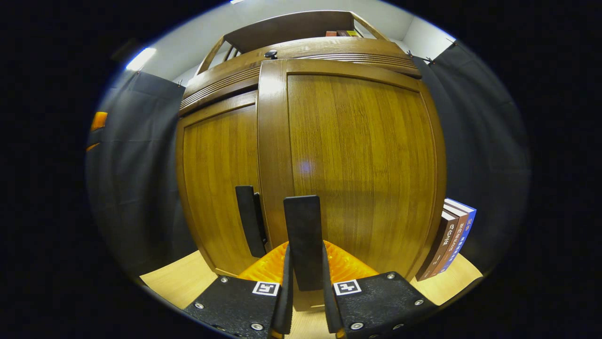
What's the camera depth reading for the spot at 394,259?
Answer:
7.1 inches
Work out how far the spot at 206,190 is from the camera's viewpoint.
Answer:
10.7 inches
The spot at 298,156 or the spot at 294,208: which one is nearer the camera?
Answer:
the spot at 294,208
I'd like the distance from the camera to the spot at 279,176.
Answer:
6.1 inches
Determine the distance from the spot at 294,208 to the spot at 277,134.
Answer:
3.4 inches
